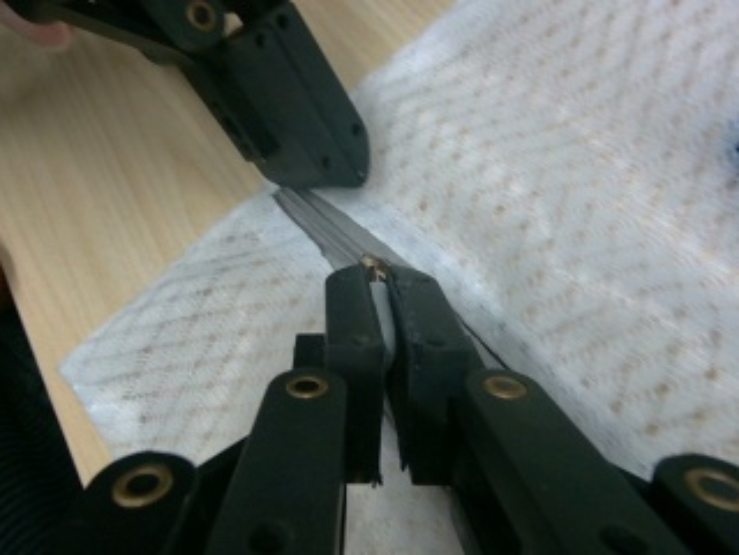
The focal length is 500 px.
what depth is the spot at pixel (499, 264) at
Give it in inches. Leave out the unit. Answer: 4.4
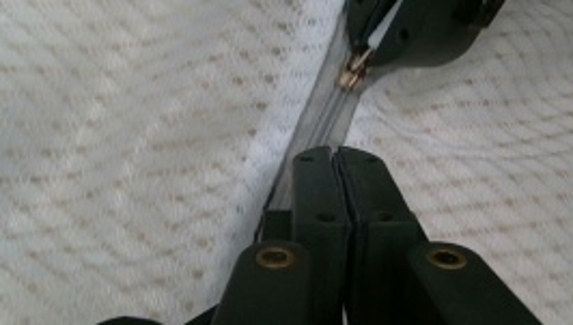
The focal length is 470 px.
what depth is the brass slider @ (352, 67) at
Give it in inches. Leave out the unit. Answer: 4.8
